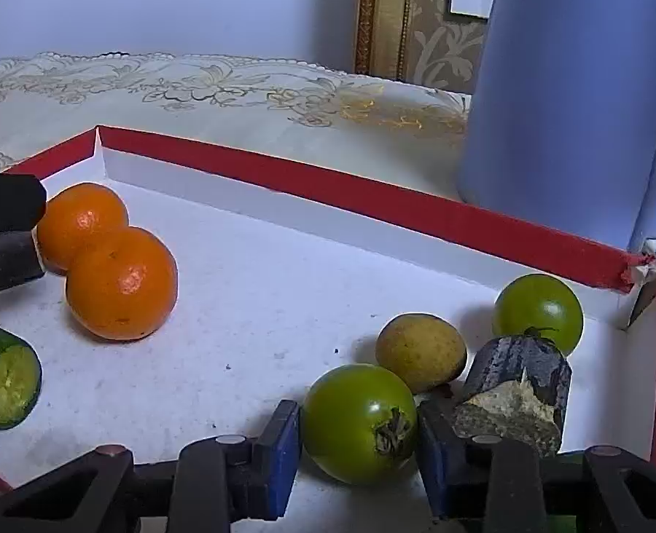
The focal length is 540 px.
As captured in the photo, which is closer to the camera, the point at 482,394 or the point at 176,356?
the point at 482,394

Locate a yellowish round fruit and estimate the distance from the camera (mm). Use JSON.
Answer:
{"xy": [420, 352], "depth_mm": 173}

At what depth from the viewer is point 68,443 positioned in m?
0.160

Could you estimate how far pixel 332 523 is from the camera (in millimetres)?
145

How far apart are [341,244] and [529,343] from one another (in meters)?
0.121

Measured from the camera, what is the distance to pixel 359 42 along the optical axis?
2.499ft

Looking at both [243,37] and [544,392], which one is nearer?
[544,392]

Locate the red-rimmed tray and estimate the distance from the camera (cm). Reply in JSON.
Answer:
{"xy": [363, 196], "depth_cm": 25.1}

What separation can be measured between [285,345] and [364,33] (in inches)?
26.34

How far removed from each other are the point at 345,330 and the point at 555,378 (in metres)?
0.088

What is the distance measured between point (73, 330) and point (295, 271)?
10.0 cm

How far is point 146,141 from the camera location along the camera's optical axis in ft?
0.987

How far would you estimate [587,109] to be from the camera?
0.235 metres

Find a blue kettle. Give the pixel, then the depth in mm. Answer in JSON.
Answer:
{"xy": [603, 32], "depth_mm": 215}

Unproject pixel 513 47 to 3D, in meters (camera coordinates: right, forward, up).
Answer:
(0.094, 0.254, 0.114)

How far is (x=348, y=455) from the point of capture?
0.408 ft

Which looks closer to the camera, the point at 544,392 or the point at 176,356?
the point at 544,392

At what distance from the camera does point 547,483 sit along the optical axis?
0.084 meters

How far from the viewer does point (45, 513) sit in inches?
2.78

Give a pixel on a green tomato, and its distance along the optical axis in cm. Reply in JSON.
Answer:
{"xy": [361, 423], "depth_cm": 12.4}

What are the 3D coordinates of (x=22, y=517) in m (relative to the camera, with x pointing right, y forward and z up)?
(-0.047, 0.067, -0.037)
